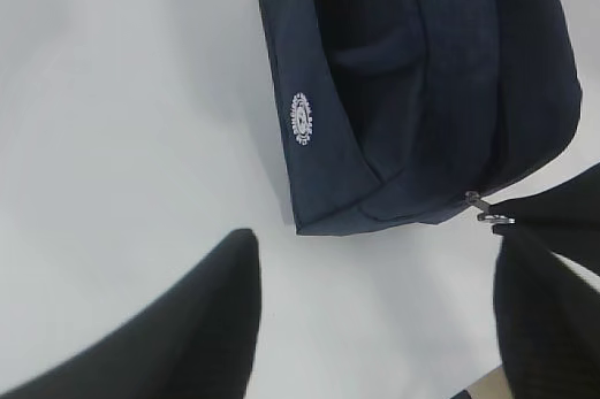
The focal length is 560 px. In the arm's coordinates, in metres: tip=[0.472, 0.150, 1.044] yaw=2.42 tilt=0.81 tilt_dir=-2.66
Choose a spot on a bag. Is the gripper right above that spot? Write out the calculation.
Bag: pixel (452, 74)
Where the gripper would land: (217, 317)
Offset right in the image ≈ 0.071 m
Offset up in the image ≈ 0.098 m
Image right, in the arm's axes = (cos(yaw), sin(yaw)) = (cos(2.42), sin(2.42)) = (-0.751, 0.661)
Image up, in the arm's axes = (-sin(yaw), cos(yaw)) = (-0.661, -0.751)
Move = offset right * image right + offset up * image up = 0.071 * (-0.751, 0.661) + 0.098 * (-0.661, -0.751) = (-0.118, -0.027) m
Target = tip + move = (0.472, 0.150) + (-0.118, -0.027) = (0.354, 0.123) m
Length of the move = sqrt((-0.118)^2 + (-0.027)^2) = 0.121 m
Lined up (within 0.02 m)? 0.121 >= 0.02, so no
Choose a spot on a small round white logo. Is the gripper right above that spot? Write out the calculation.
Small round white logo: pixel (301, 112)
Where the gripper would land: (217, 317)
Offset right in the image ≈ 0.029 m
Offset up in the image ≈ 0.118 m
Image right, in the arm's axes = (cos(yaw), sin(yaw)) = (cos(2.42), sin(2.42)) = (-0.751, 0.661)
Image up, in the arm's axes = (-sin(yaw), cos(yaw)) = (-0.661, -0.751)
Move = offset right * image right + offset up * image up = 0.029 * (-0.751, 0.661) + 0.118 * (-0.661, -0.751) = (-0.100, -0.069) m
Target = tip + move = (0.472, 0.150) + (-0.100, -0.069) = (0.372, 0.081) m
Length of the move = sqrt((-0.100)^2 + (-0.069)^2) = 0.121 m
Lined up (within 0.02 m)? 0.121 >= 0.02, so no
